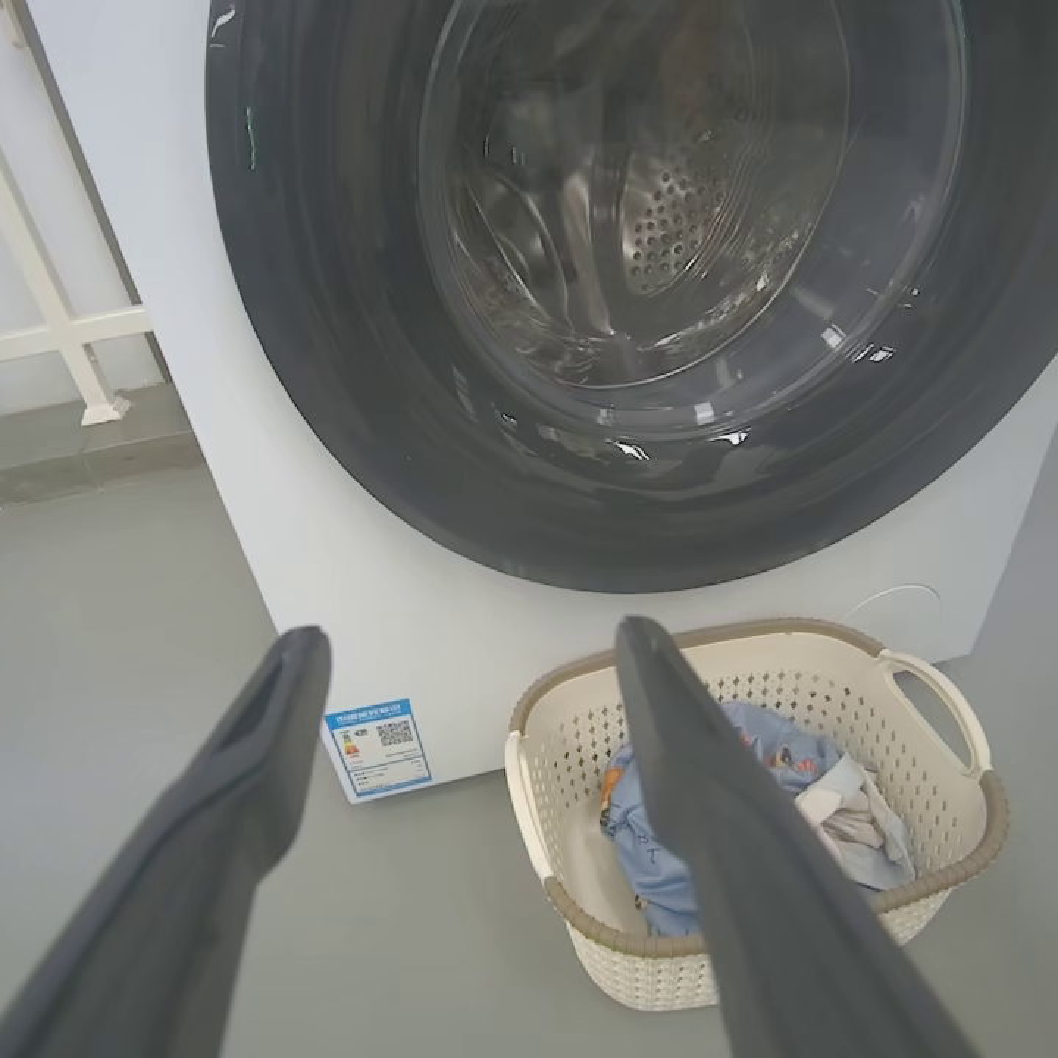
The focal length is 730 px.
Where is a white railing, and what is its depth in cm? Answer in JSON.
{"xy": [65, 332], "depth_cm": 103.3}
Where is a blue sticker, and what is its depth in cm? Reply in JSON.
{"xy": [372, 732], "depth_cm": 54.4}
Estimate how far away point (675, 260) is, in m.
0.454
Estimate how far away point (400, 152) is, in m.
0.340
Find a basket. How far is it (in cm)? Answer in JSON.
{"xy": [797, 666], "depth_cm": 55.5}
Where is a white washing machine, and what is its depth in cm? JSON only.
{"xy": [614, 269], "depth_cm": 45.1}
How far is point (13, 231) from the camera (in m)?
0.927
